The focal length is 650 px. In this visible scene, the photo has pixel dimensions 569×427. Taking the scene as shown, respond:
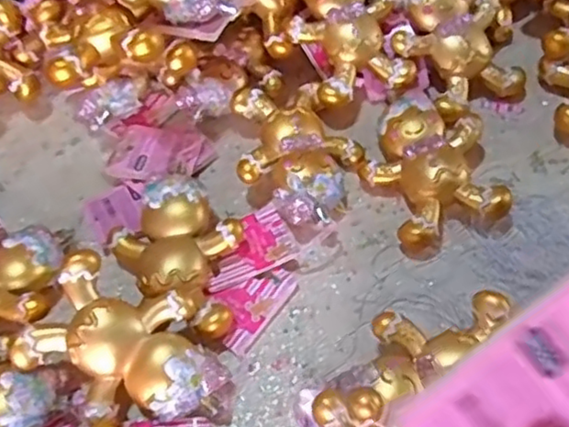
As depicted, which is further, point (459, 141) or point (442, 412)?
point (459, 141)

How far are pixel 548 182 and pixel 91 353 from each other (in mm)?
306

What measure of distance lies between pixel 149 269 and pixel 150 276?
0.01 metres

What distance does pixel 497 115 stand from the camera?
46.0cm

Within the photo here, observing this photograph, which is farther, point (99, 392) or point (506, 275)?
point (506, 275)

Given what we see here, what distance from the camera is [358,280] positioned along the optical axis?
1.324 feet

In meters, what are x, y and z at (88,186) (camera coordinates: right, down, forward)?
(-0.139, -0.019, 0.469)

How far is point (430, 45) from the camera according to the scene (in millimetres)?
454

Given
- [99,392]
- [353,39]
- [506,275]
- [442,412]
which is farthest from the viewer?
[353,39]

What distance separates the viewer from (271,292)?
0.40 metres

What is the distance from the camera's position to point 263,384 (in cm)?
37.3

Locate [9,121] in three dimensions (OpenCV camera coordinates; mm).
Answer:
(-208, -69, 505)

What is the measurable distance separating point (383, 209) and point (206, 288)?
4.99 inches

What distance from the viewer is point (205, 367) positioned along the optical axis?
0.36m

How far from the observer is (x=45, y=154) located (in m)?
0.48

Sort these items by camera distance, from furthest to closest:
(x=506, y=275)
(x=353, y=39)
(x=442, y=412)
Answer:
(x=353, y=39), (x=506, y=275), (x=442, y=412)

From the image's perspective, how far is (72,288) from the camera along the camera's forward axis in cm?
36.3

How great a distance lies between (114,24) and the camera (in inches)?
16.29

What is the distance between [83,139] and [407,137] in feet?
0.78

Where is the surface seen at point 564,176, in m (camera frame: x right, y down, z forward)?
(0.189, -0.025, 0.430)

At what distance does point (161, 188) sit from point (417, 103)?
0.583 feet

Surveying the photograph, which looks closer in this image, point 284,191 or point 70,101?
point 284,191

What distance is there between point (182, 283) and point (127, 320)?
1.50 inches
